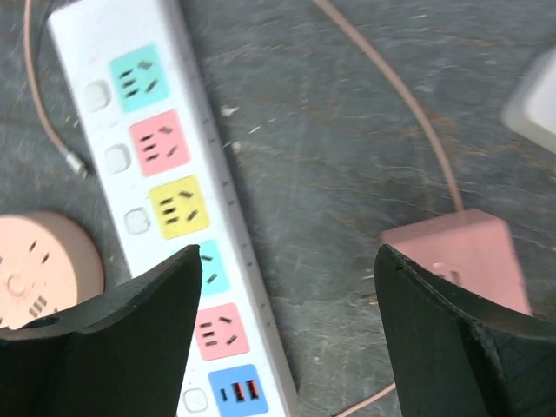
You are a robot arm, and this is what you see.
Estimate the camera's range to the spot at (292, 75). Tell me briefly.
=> The spot at (292, 75) appears at a camera distance of 9.6 inches.
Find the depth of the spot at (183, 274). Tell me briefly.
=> From the lens, the spot at (183, 274) is about 4.9 inches away.
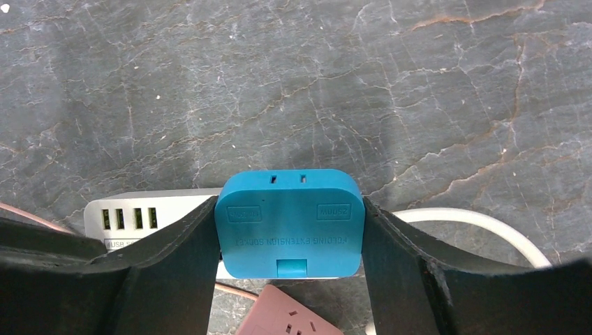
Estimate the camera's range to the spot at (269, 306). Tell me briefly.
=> The spot at (269, 306) appears at a camera distance of 6.8 inches.
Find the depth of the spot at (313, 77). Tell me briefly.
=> From the lens, the spot at (313, 77) is about 7.4 inches away.
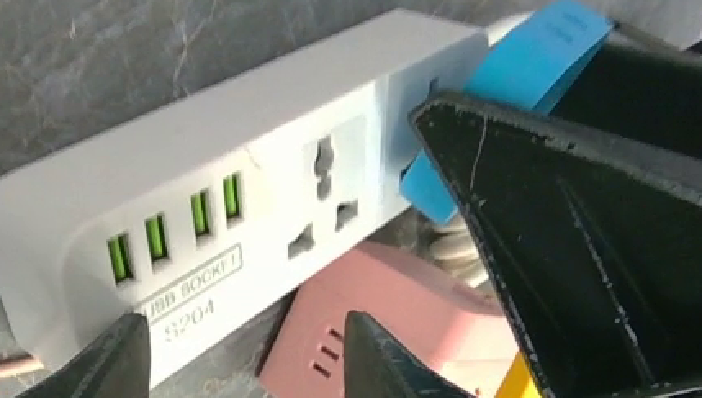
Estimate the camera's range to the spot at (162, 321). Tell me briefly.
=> The spot at (162, 321) appears at a camera distance of 5.9 inches.
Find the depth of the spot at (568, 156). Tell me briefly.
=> From the lens, the spot at (568, 156) is about 6.3 inches away.
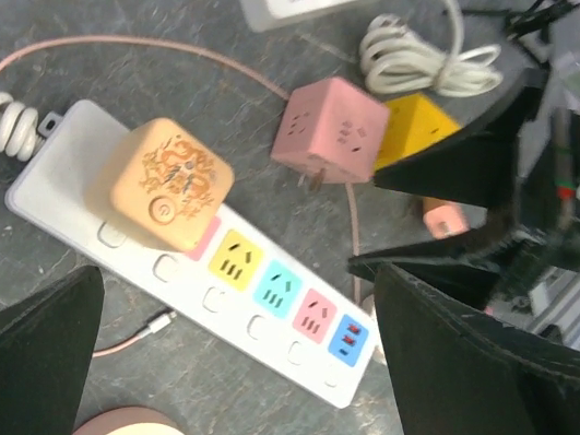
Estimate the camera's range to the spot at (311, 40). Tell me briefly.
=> The spot at (311, 40) appears at a camera distance of 16.0 inches.
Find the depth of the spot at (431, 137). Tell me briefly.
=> From the lens, the spot at (431, 137) is about 15.9 inches away.
